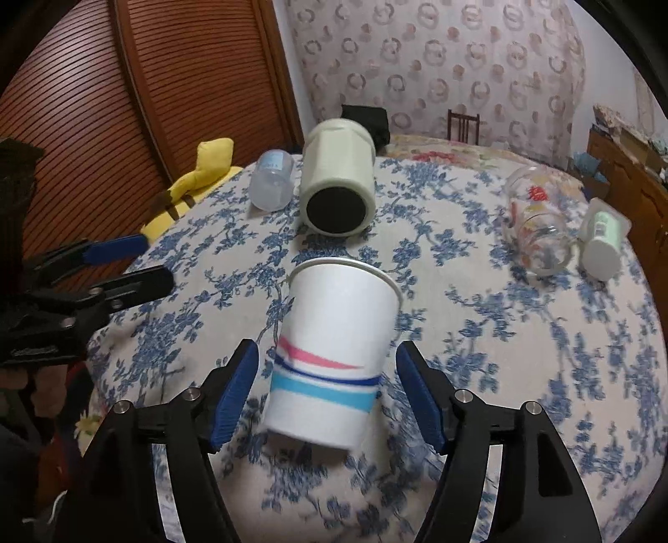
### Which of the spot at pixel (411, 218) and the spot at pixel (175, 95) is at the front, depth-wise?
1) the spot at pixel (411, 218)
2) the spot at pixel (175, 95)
1)

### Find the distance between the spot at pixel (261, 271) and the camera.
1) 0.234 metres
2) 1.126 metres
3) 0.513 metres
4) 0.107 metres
1)

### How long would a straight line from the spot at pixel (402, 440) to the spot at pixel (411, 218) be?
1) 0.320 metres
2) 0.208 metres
2)

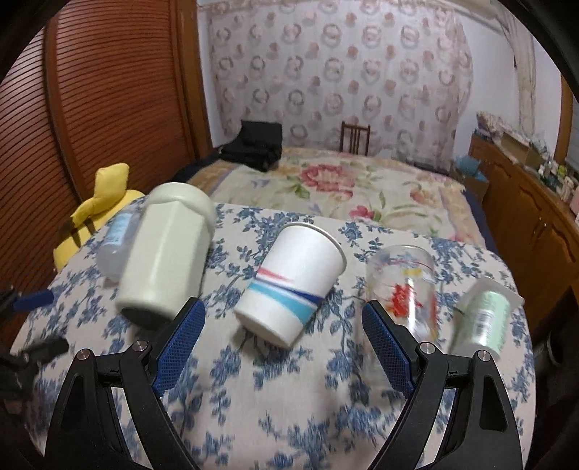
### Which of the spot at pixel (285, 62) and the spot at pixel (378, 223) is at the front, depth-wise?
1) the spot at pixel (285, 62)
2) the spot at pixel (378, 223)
2)

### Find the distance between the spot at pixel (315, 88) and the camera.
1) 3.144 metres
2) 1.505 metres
2)

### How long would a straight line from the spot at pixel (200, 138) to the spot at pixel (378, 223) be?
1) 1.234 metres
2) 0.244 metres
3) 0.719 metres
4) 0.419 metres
1)

